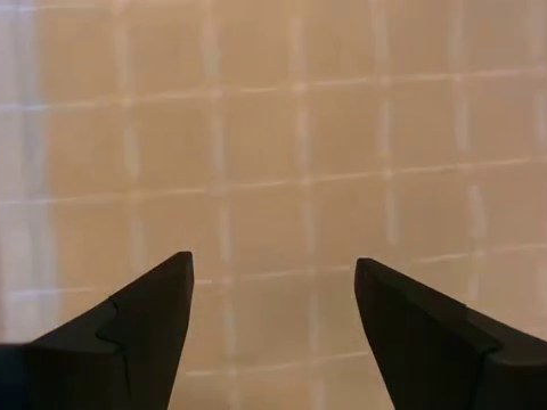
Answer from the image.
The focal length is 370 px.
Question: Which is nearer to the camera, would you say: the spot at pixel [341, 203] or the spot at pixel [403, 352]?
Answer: the spot at pixel [403, 352]

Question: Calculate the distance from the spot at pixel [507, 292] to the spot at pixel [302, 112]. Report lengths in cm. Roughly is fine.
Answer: 11 cm

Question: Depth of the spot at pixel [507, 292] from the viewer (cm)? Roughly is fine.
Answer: 15 cm

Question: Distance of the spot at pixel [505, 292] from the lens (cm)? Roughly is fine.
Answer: 15 cm

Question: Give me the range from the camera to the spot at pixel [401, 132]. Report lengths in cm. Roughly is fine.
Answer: 14 cm

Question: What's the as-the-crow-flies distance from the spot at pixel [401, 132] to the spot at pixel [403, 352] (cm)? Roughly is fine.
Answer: 9 cm

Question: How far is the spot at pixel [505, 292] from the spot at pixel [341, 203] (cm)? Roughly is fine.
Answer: 7 cm

